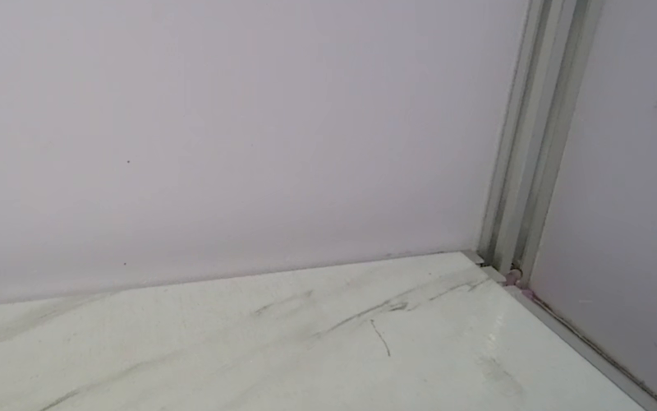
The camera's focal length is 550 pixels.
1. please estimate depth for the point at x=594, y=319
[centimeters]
approx. 47.1 centimeters
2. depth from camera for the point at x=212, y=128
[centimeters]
approx. 41.6 centimeters
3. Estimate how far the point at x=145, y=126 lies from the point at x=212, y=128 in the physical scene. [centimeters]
approx. 4.9 centimeters
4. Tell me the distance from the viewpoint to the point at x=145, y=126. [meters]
approx. 0.398 meters
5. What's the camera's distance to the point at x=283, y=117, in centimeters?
approx. 43.5 centimeters
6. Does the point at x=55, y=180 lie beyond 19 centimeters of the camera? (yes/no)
yes
